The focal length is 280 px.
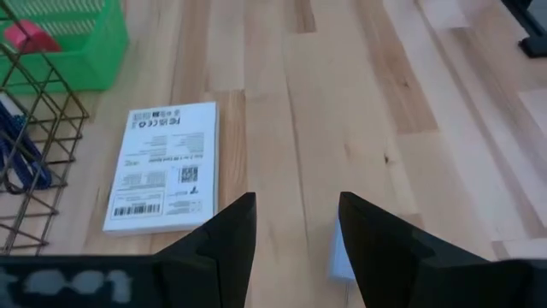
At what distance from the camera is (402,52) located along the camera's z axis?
311mm

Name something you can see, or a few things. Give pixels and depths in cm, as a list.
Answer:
- block (339, 256): 18.6 cm

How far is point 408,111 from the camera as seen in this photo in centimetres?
27.0

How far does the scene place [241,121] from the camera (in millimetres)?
273

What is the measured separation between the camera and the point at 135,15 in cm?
36.9

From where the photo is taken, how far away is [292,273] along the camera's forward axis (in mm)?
202

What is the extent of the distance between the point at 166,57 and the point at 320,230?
0.861ft

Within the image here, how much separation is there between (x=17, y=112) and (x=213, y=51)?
8.55 inches

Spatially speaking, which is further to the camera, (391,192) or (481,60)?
(481,60)

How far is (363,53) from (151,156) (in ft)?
0.818

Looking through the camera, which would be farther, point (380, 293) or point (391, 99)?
point (391, 99)

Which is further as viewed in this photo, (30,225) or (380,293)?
(30,225)

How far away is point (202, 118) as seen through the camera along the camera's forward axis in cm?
25.6

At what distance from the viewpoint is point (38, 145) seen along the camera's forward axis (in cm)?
27.0

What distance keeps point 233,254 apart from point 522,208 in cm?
25.8

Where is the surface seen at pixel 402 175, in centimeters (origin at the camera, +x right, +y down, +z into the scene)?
(10.9, 1.6, 23.6)

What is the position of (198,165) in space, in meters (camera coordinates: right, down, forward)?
(-0.064, 0.007, 0.231)

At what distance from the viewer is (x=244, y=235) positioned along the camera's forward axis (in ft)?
0.247
